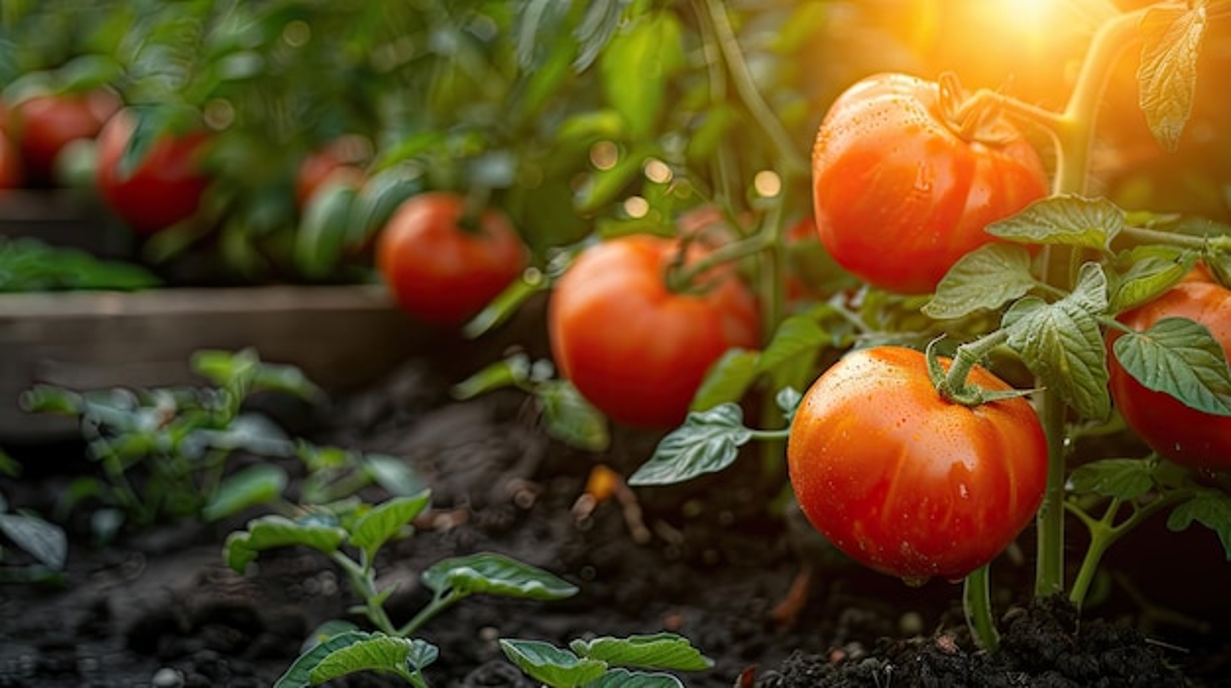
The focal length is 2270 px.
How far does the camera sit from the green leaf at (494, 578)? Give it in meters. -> 0.791 m
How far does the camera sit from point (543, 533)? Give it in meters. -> 1.022 m
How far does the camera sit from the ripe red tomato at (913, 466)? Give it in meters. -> 0.688 m
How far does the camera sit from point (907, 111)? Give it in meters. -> 0.758 m
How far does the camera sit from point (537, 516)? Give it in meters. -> 1.046 m
